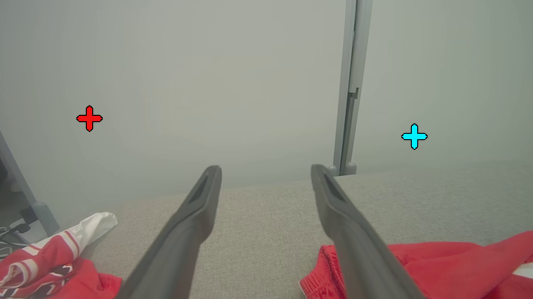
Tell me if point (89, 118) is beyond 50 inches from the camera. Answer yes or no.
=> No
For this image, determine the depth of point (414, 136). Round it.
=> That's 31 inches.
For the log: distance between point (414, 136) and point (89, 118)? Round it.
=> They're about 40 inches apart.
